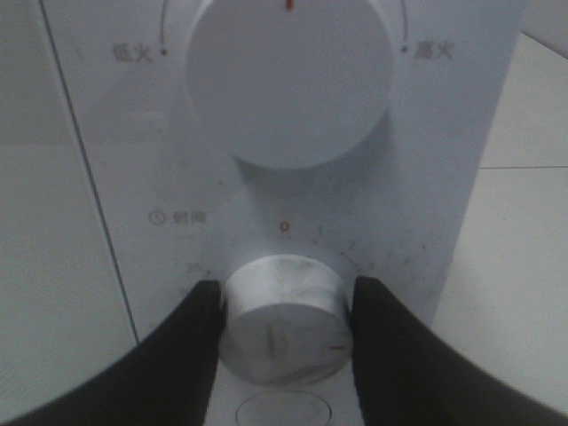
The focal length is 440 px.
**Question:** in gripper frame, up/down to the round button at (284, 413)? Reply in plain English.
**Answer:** Moving 56 millimeters down aligns it.

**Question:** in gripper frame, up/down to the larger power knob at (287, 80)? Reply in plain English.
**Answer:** Moving 62 millimeters up aligns it.

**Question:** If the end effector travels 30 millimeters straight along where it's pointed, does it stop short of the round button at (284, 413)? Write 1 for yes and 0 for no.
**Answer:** 0

